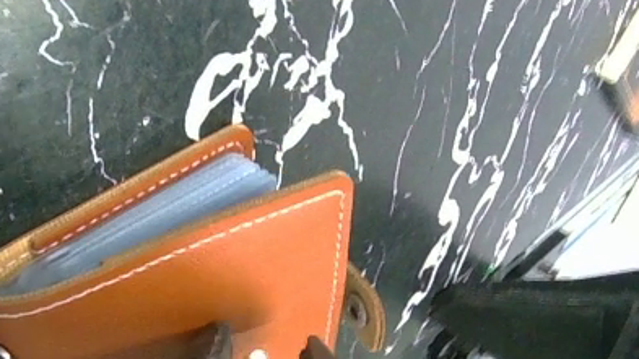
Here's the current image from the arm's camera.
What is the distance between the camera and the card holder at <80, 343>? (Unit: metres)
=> About 0.125 m.
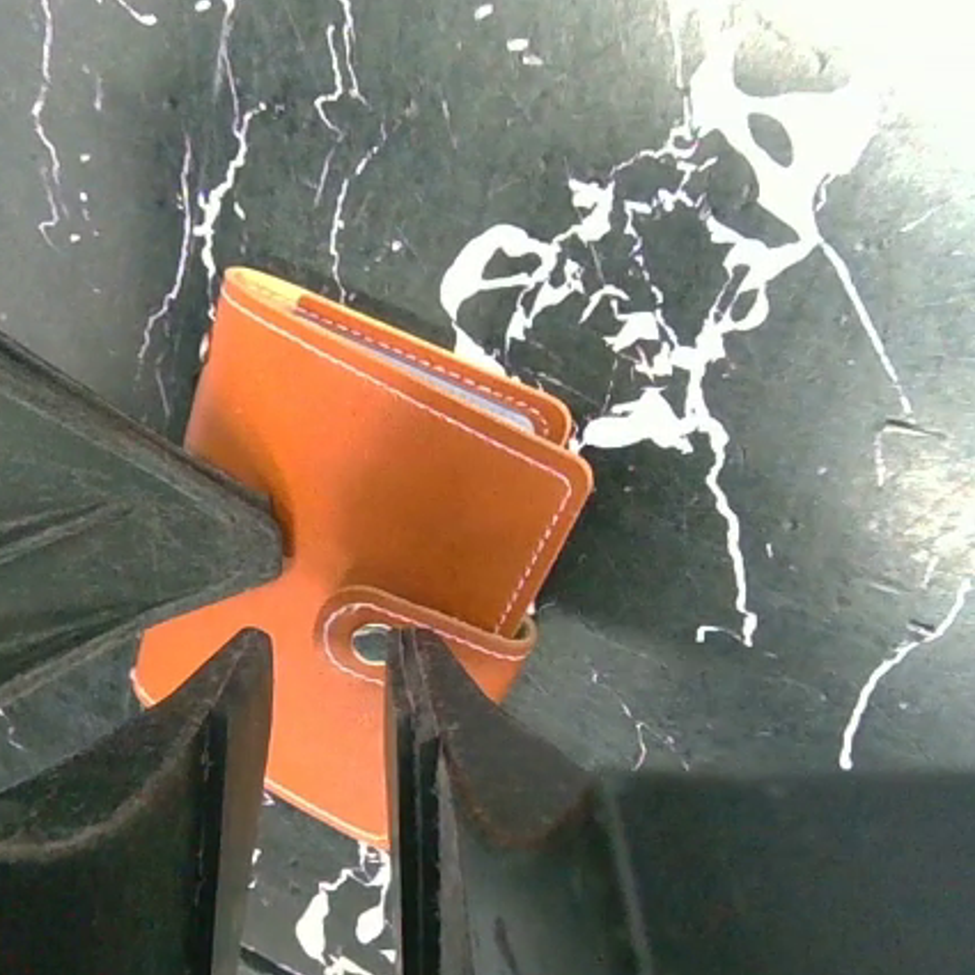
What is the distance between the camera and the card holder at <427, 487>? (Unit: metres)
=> About 0.163 m.
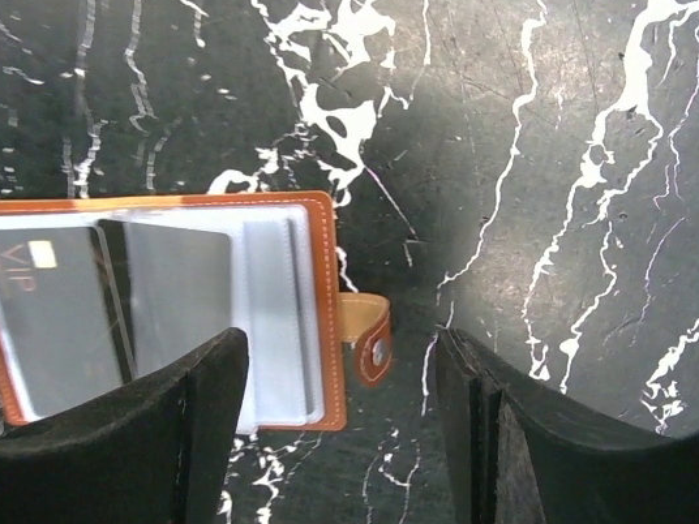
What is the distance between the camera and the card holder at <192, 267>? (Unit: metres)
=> About 0.204 m.
